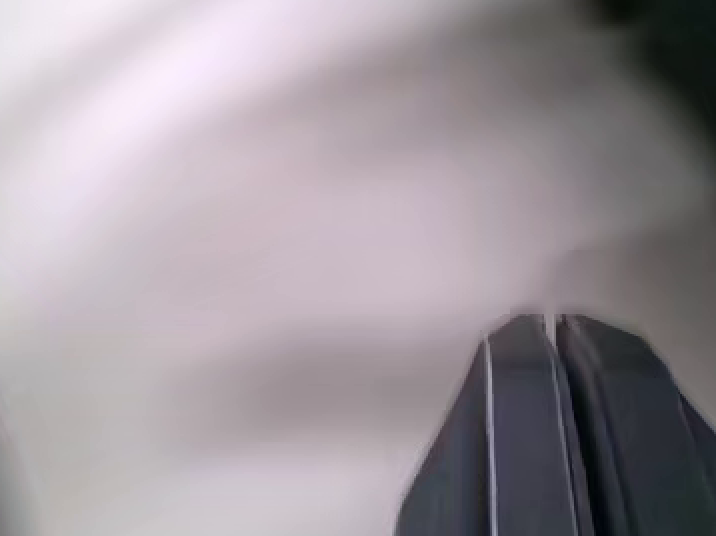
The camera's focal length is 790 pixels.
I'd like to know which is nearer the camera: the spot at (159, 39) or the spot at (697, 467).
The spot at (697, 467), it seems.
How far back from the lens is the spot at (609, 509)? Answer in mm.
61 millimeters or so.
Range to the spot at (95, 65)? Answer in mm.
Roughly 141 millimeters.
What's the distance between the spot at (609, 509) and the spot at (159, 39)? Answer in mm.
About 110 millimeters, straight-line.
What's the distance from my viewpoint to the spot at (705, 517)? Answer in mm.
Roughly 59 millimeters.
How far away does the spot at (499, 459) sit from the point where this was shot? Answer in mm.
Around 66 millimeters.
How far away does the spot at (433, 535) sit from the point where this was shot? Answer in mm.
Around 63 millimeters.
